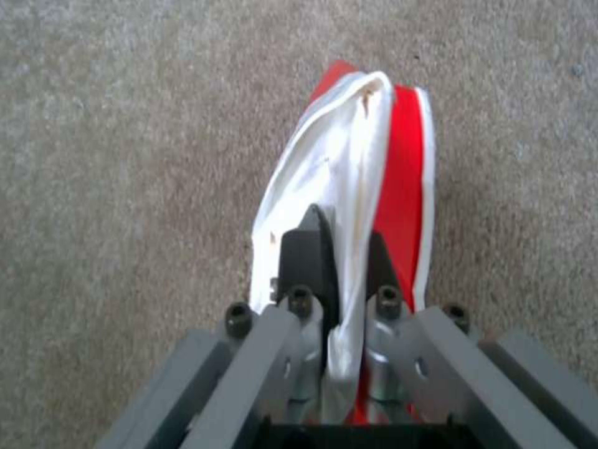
1. What's the distance from my viewpoint to pixel (263, 238)?
a. 14.3 cm
b. 7.8 cm
c. 26.1 cm
d. 4.2 cm
a
2. What's the distance from my viewpoint to pixel (271, 391)?
a. 7.1 cm
b. 4.4 cm
c. 2.7 cm
d. 11.4 cm
a
3. What's the distance from my viewpoint to pixel (193, 248)?
a. 15.5 cm
b. 33.9 cm
c. 74.1 cm
a
4. What's the distance from my viewpoint to pixel (473, 296)?
a. 14.3 cm
b. 27.9 cm
c. 54.4 cm
a
5. What's the distance from my viewpoint to pixel (22, 368)?
a. 14.8 cm
b. 26.6 cm
a
6. What's the distance from my viewpoint to pixel (269, 207)?
a. 28.8 cm
b. 3.4 cm
c. 6.9 cm
d. 14.1 cm
d
7. Depth to pixel (476, 111), please.
a. 9.6 cm
b. 5.6 cm
c. 27.7 cm
d. 16.3 cm
d
8. Please estimate how far pixel (22, 368) lies from pixel (269, 207).
a. 54.3 cm
b. 13.6 cm
c. 108.6 cm
d. 27.1 cm
b
